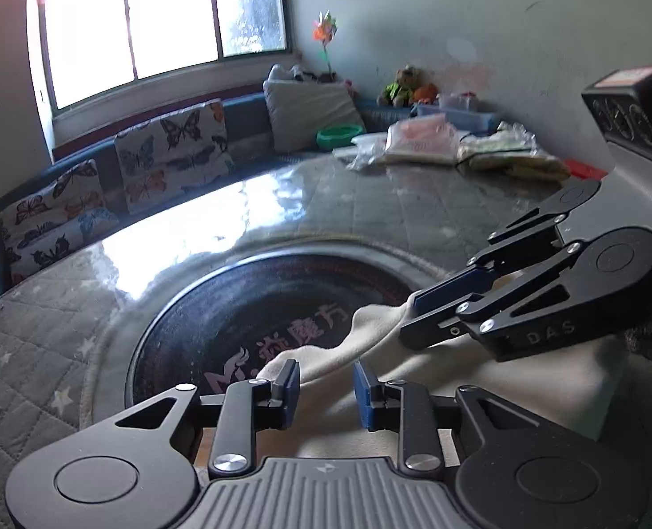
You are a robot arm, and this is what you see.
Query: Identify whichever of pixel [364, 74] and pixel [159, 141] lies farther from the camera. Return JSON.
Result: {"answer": "pixel [364, 74]"}
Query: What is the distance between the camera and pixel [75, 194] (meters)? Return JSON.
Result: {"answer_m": 1.22}
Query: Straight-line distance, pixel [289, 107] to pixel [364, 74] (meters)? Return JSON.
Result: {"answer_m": 0.75}
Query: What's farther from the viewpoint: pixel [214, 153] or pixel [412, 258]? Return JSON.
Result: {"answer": "pixel [214, 153]"}
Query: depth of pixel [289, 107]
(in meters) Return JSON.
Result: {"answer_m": 1.78}
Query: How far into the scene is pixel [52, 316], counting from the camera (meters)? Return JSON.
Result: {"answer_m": 0.27}
